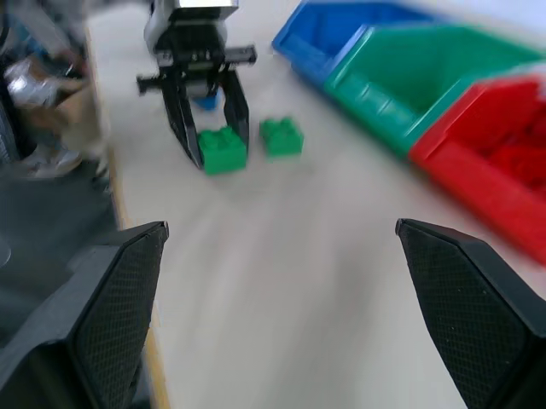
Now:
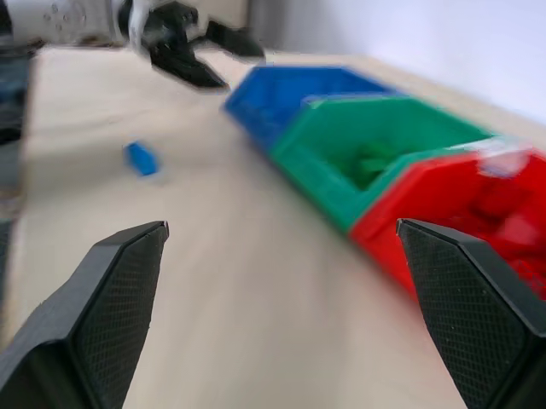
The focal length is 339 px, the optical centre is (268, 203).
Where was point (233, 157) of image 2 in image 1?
[285, 93]
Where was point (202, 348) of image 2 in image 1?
[285, 247]
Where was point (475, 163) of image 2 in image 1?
[532, 85]
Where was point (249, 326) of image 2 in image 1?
[321, 232]
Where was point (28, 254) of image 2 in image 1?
[125, 177]
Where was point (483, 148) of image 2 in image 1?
[543, 69]
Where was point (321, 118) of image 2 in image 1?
[374, 48]
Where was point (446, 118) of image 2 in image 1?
[502, 44]
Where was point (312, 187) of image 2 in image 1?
[368, 116]
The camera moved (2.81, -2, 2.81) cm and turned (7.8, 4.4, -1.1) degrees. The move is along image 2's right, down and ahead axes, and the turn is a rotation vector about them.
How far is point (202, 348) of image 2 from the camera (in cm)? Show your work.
Match in image 1: (285, 247)
Lens distortion: small
Without the rotation = (285, 247) rotated by (-7.8, -4.4, 1.1) degrees = (258, 295)
Disparity in x = 258 - 202 = 56 px
Pixels from centre = 258 - 268 = -10 px
Depth = (focal length · move right - pixels from centre · move ahead) / disparity = (339 · 2.81 - (-10) · 2.81) / 56 = (952.59 - (-28.1)) / 56 = 980.69 / 56 = 17.5 cm
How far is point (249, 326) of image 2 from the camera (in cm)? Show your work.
Match in image 1: (321, 232)
Lens distortion: small
Without the rotation = (321, 232) rotated by (-7.8, -4.4, 1.1) degrees = (294, 280)
Disparity in y = 280 - 326 = -46 px
Pixels from centre = 280 - 203 = 77 px
Depth = (focal length · move down - pixels from centre · move ahead) / disparity = (339 · (-2) - 77 · 2.81) / (-46) = (-678 - 216.37) / (-46) = -894.37 / (-46) = 19.4 cm
